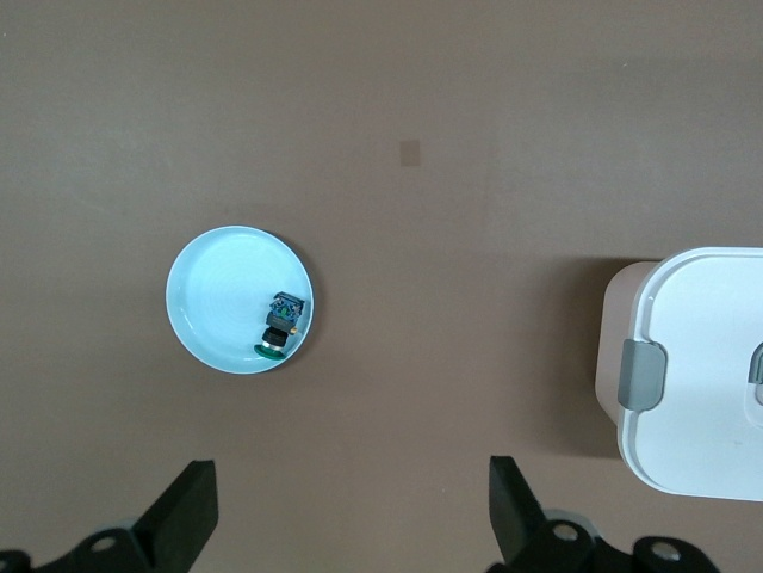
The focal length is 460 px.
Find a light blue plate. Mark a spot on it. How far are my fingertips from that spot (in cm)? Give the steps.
Where the fingertips would meet: pixel (356, 466), depth ≈ 16.4 cm
Light blue plate: pixel (229, 273), depth ≈ 58.0 cm
Ahead = object depth − fingertip depth = 58.0 − 16.4 = 41.6 cm
Right of the fingertips ≈ -18.6 cm
Down from the fingertips ≈ -8.5 cm
Distance = √(ahead² + right² + down²) = √(41.6² + (-18.6)² + (-8.5)²) = 46.4 cm
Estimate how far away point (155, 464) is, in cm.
62.3
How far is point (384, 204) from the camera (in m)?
0.562
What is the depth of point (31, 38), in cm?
55.8
